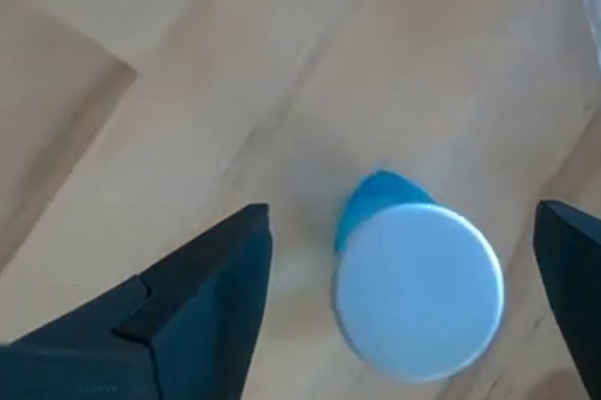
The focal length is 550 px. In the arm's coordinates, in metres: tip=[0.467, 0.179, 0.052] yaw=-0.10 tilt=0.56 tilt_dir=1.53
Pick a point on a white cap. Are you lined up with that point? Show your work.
White cap: pixel (417, 290)
Where the gripper would land: (412, 220)
Offset right in the image: about -0.002 m
Offset up in the image: about -0.010 m
Image right, in the arm's axes = (cos(yaw), sin(yaw)) = (cos(-0.10), sin(-0.10)) = (0.995, -0.100)
Image up, in the arm's axes = (-sin(yaw), cos(yaw)) = (0.100, 0.995)
Move = offset right * image right + offset up * image up = -0.002 * (0.995, -0.100) + (-0.010) * (0.100, 0.995) = (-0.003, -0.010) m
Goal = tip + move = (0.467, 0.179) + (-0.003, -0.010) = (0.464, 0.169) m
Distance to move = sqrt((-0.003)^2 + (-0.010)^2) = 0.010 m
Lined up (within 0.02 m)? 0.010 < 0.02, so yes
